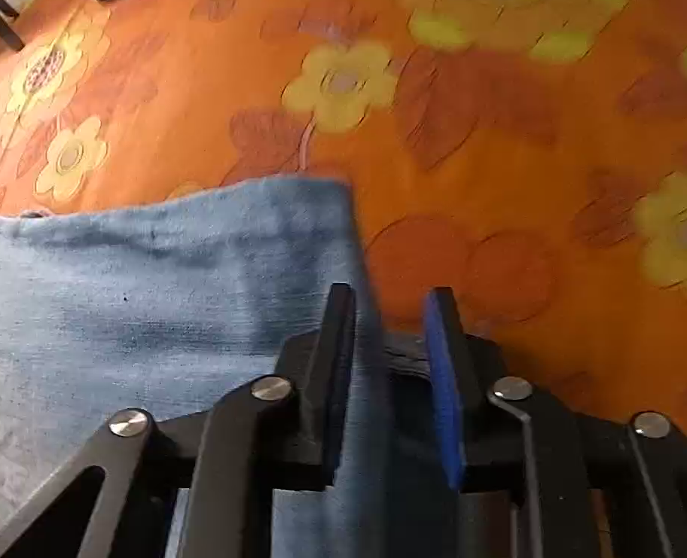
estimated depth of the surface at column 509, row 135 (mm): 215
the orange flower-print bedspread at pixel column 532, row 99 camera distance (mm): 219
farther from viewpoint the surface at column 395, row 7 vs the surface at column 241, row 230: surface at column 395, row 7
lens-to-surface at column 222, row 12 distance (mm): 303
